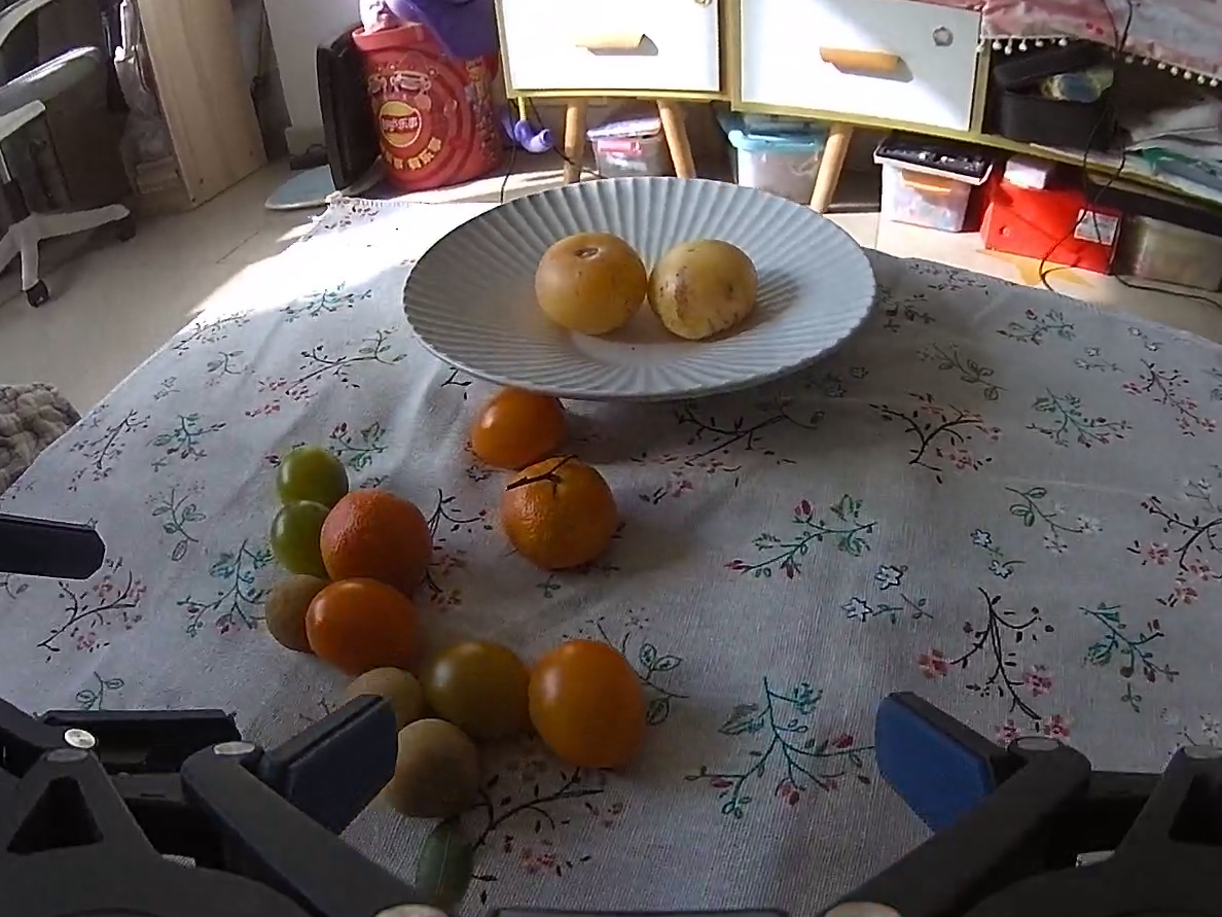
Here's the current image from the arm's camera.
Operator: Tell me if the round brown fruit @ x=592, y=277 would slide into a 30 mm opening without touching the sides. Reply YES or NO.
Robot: NO
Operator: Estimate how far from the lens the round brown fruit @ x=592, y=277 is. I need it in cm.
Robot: roughly 31.8 cm
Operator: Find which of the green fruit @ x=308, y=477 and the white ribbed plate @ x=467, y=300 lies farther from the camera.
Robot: the white ribbed plate
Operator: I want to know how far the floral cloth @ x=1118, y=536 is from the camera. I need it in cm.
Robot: roughly 25.0 cm
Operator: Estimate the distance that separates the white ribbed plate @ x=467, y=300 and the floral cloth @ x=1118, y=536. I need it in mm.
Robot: roughly 294 mm
